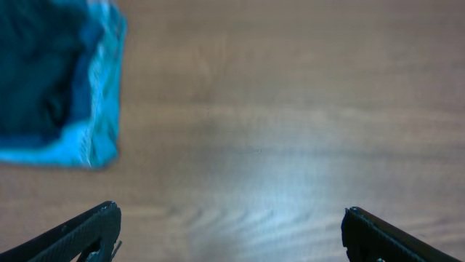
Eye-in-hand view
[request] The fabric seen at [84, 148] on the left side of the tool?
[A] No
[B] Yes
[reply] B
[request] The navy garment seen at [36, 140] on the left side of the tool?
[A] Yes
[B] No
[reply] A
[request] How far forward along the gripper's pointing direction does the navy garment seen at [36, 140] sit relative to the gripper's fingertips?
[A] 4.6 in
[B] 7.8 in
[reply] B
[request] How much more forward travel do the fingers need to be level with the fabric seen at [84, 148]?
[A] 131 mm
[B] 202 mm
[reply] B
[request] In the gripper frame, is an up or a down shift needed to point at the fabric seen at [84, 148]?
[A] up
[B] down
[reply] B
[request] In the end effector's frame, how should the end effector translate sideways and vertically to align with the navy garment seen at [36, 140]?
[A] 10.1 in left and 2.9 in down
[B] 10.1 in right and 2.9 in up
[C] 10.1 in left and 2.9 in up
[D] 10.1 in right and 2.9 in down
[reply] A
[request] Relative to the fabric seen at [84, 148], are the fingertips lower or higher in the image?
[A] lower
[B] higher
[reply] A
